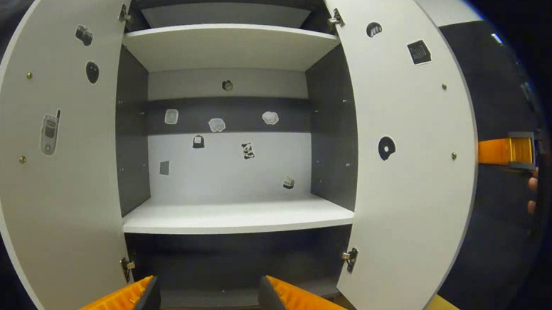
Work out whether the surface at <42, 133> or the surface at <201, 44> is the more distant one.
the surface at <201, 44>
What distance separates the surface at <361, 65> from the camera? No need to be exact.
393 mm
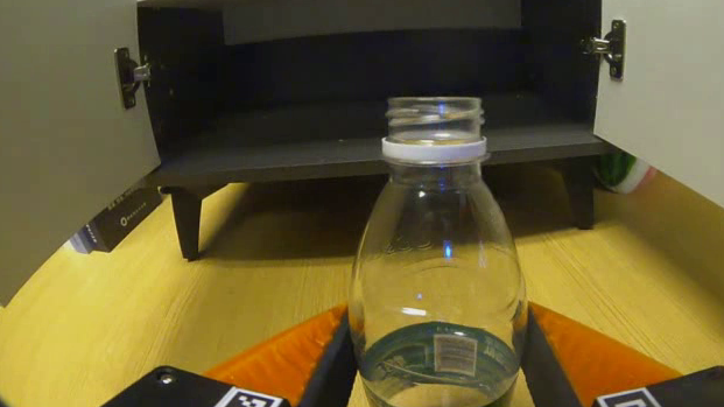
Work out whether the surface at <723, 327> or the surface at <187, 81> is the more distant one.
the surface at <187, 81>
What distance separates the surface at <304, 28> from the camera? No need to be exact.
491 mm
